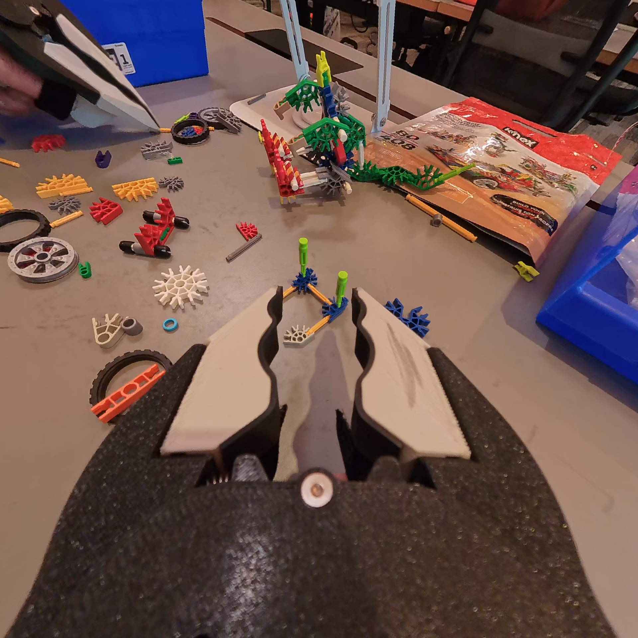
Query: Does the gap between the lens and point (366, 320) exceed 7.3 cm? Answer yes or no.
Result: yes
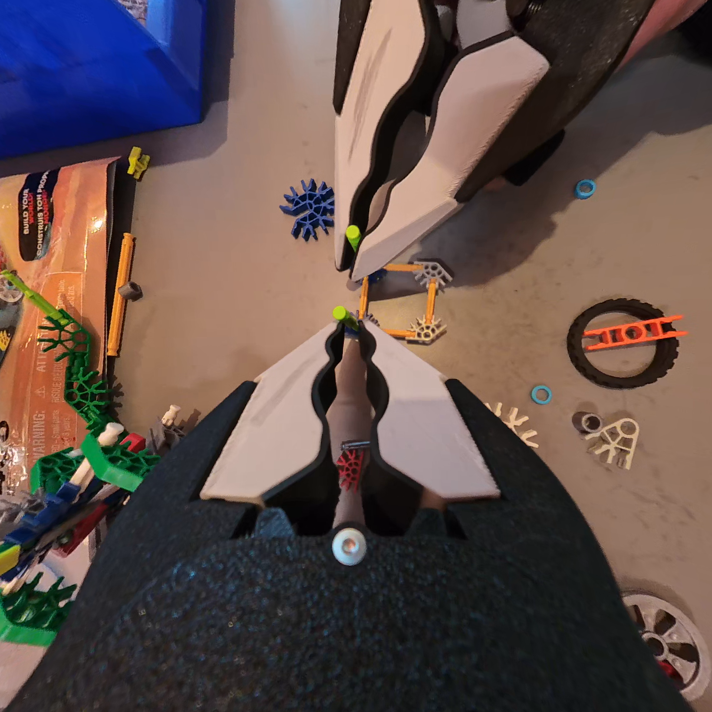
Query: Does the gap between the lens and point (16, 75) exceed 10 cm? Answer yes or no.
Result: yes
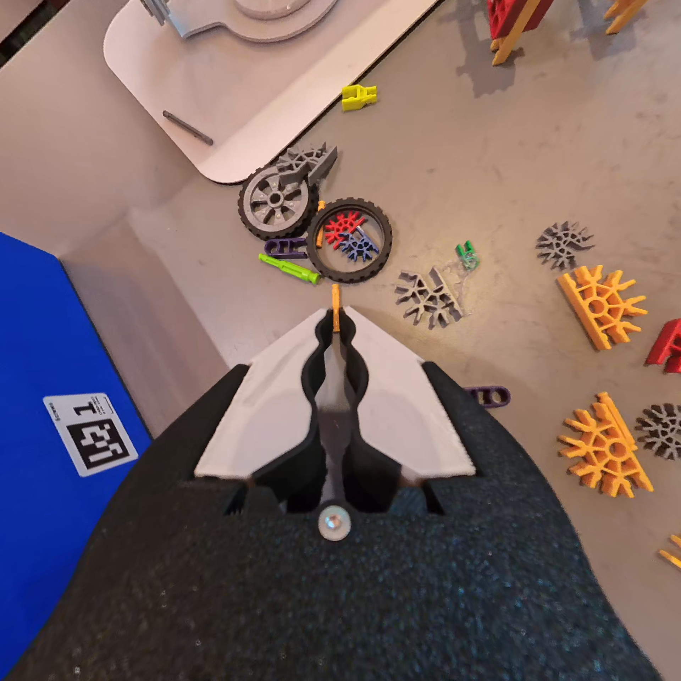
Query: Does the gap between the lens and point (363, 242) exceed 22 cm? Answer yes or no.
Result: no
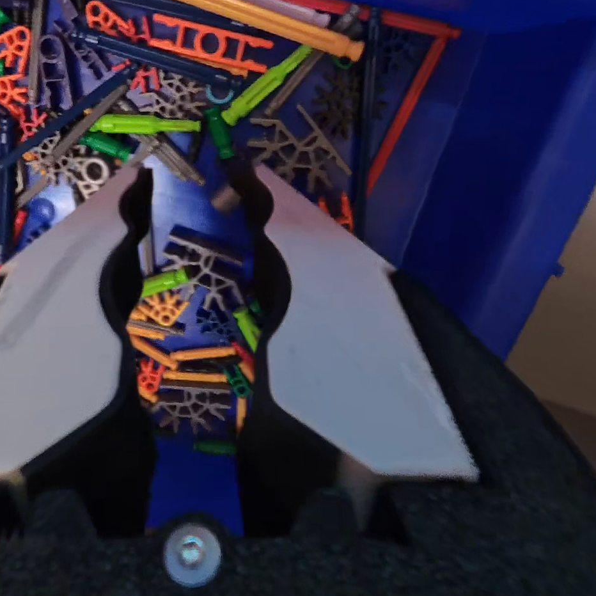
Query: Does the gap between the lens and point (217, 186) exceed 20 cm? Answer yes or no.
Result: no
